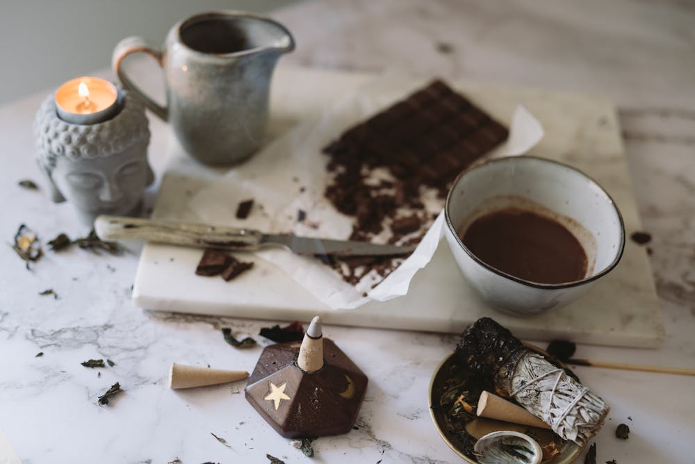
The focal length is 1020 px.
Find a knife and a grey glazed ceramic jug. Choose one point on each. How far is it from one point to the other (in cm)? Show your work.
Knife: at (233, 237), depth: about 66.7 cm
Grey glazed ceramic jug: at (214, 80), depth: about 67.9 cm
Difference in the image plane: about 10.5 cm
Depth difference = 67.9 - 66.7 = 1.2 cm
Straight-line distance = sqrt(difference in the image plane^2 + depth difference^2) = sqrt(10.5^2 + 1.2^2) = 10.6 cm
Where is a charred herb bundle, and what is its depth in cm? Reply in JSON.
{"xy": [532, 381], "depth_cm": 59.1}
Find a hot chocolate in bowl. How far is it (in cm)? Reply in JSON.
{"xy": [532, 233], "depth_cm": 67.1}
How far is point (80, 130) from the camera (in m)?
0.635
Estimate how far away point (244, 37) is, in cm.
71.6
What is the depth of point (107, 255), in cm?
67.8
